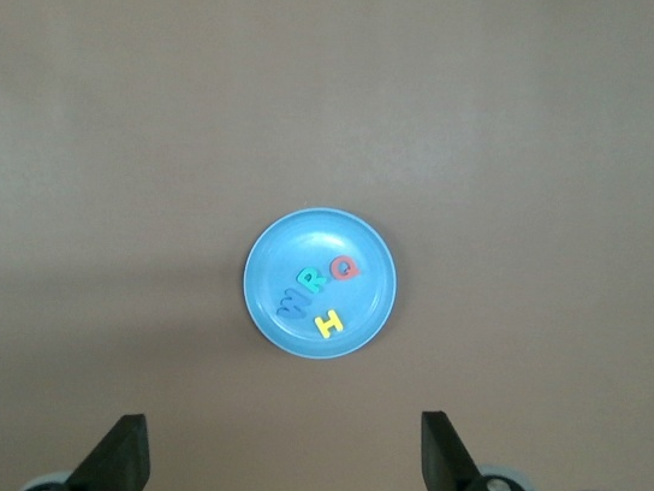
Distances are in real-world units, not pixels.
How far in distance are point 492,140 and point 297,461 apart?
20.22 inches

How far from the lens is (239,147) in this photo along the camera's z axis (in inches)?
24.07

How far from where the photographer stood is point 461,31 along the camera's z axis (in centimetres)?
59.9

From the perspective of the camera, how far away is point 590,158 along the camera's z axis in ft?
2.013

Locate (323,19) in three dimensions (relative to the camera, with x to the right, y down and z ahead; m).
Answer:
(-0.004, -0.289, 0.597)

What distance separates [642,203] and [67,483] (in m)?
0.708

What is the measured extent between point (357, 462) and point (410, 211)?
0.360 m

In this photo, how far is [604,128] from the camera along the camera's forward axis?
2.002 ft

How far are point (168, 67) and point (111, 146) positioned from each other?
0.421ft

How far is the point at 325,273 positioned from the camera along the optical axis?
0.622 m

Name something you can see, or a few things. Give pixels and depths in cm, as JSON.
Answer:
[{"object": "blue plate", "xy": [302, 237], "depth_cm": 61.8}]

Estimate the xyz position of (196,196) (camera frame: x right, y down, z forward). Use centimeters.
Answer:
(-17.4, -6.5, 61.7)

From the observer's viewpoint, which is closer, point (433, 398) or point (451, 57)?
point (451, 57)

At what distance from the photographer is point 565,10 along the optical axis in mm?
596

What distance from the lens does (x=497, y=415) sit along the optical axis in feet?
2.119

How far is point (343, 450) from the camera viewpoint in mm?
651
